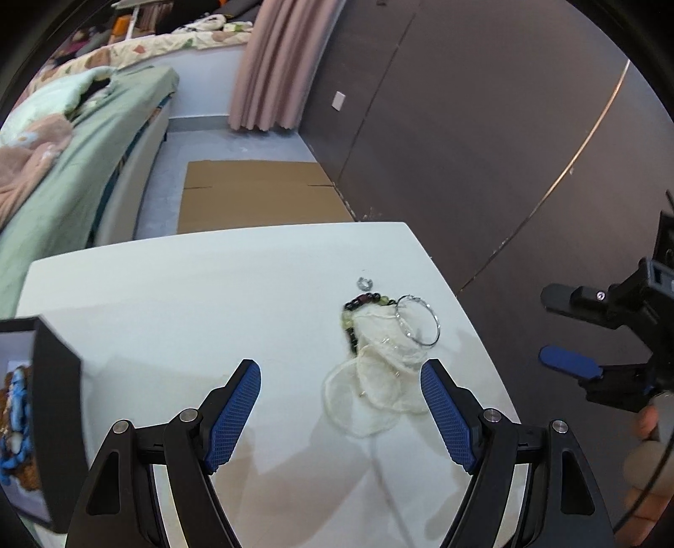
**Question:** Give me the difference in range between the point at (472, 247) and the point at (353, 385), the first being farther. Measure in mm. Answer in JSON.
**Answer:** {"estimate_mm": 406}

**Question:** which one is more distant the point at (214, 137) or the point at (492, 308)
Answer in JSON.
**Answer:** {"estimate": "point at (214, 137)"}

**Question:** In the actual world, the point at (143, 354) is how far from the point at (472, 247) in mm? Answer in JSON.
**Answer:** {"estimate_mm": 658}

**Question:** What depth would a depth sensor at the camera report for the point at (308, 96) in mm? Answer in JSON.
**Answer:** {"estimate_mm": 1210}

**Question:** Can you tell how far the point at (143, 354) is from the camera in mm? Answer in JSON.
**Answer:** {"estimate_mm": 131}

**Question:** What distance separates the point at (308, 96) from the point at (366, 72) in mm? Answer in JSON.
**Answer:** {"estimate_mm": 590}

